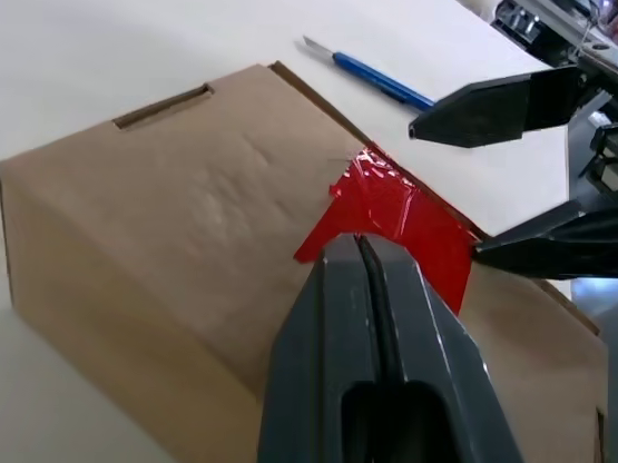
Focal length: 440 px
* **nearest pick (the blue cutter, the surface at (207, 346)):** The surface at (207, 346)
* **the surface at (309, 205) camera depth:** 11.8 centimeters
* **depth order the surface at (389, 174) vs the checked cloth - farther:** Not in the image
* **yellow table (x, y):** Can't see any yellow table
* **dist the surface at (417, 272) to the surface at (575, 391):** 7.6 centimeters
